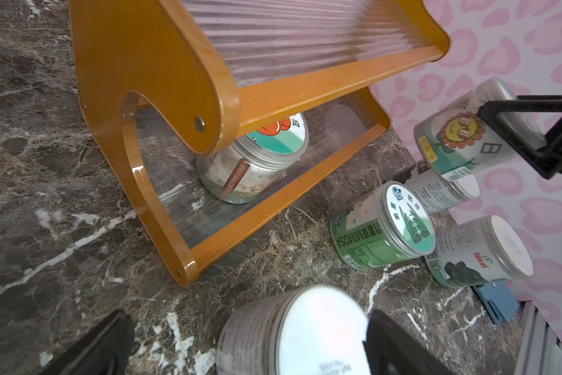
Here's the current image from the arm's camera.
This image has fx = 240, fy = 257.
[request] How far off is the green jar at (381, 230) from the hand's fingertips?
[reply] ~22.6 cm
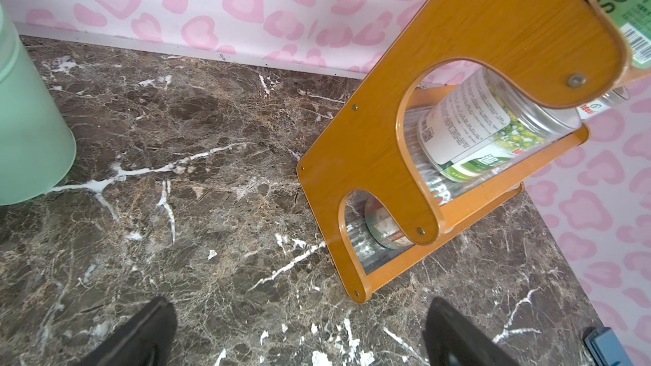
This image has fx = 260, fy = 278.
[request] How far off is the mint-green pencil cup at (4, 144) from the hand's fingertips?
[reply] ~25.5 cm
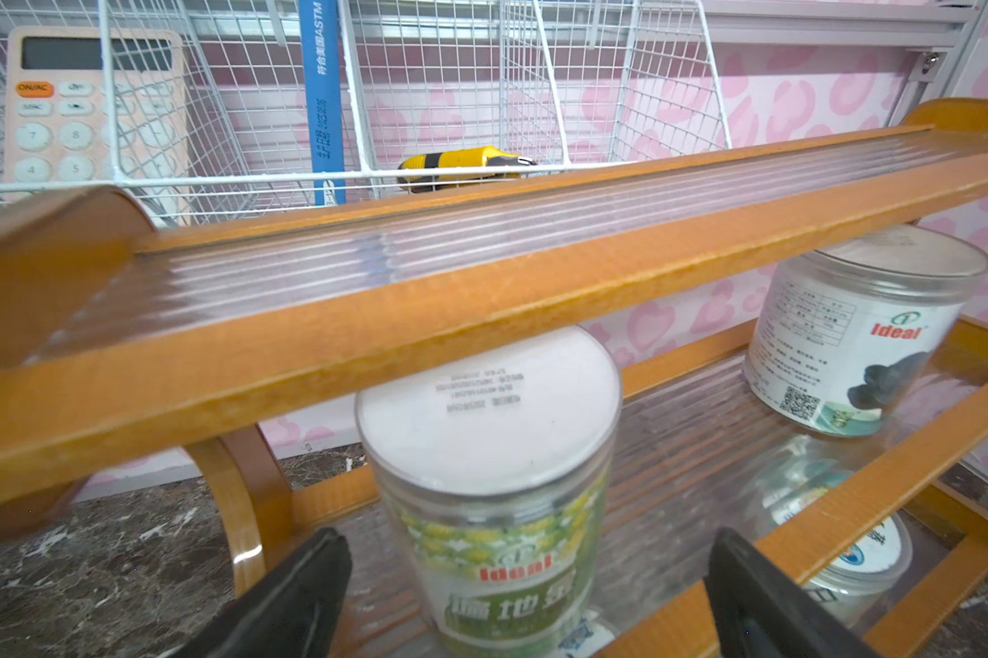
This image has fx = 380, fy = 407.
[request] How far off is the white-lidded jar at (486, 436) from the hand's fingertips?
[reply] ~2.7 cm
